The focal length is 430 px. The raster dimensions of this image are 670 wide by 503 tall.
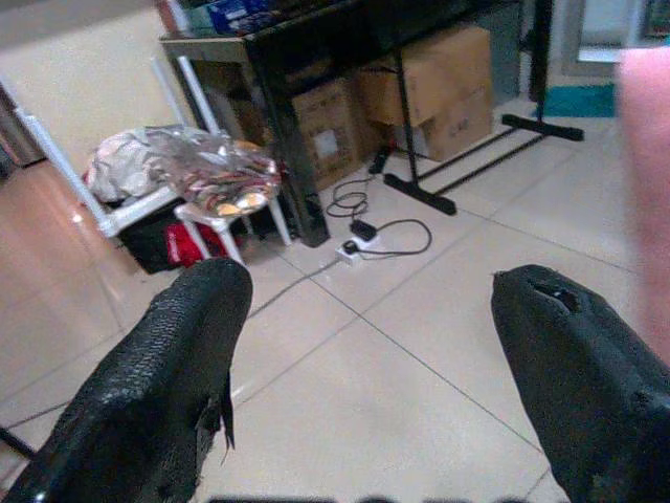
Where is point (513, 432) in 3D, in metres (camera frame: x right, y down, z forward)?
(0.340, 0.358, 0.838)

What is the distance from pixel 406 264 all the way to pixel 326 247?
0.284 meters

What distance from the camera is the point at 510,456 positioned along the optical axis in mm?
808

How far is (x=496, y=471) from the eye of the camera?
79.3cm

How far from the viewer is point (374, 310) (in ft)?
3.758

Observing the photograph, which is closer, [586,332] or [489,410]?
[586,332]

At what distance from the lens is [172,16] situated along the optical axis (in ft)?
4.665

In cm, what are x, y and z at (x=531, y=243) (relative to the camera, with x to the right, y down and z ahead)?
(53.7, -1.7, 120.4)

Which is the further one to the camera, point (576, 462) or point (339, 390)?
point (339, 390)

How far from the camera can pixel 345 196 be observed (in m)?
1.607

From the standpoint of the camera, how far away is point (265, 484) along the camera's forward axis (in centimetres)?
86.1

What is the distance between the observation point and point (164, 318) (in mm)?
68

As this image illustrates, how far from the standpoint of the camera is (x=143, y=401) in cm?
6.1

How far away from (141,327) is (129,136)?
4.931 ft

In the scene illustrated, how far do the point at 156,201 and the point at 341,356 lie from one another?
0.805 metres

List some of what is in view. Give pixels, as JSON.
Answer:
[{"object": "boxes", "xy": [429, 88]}]

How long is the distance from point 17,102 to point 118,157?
34.1cm

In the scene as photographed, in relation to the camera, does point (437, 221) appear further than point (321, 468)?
Yes
